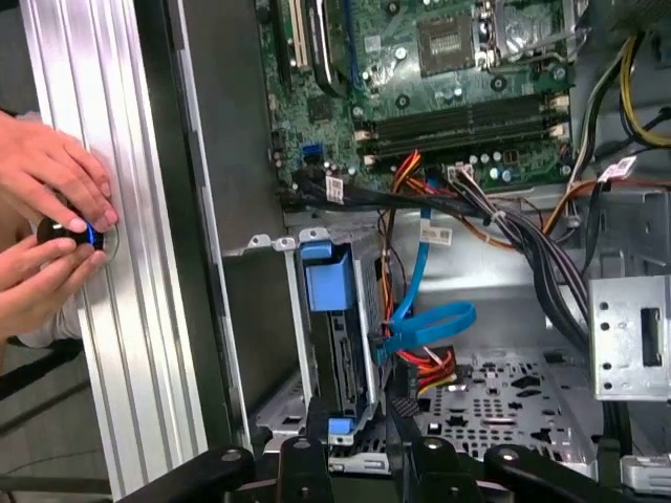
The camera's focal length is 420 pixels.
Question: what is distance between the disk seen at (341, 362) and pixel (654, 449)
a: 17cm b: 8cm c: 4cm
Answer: a

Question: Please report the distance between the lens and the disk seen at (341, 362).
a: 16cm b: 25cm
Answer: b

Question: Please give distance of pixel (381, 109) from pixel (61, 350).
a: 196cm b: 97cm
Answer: b

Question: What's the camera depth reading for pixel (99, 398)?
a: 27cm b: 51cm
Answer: b

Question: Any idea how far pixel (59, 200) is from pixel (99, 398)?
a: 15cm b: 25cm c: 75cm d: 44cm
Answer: b

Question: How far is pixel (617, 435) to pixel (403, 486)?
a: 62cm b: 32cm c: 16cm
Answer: c

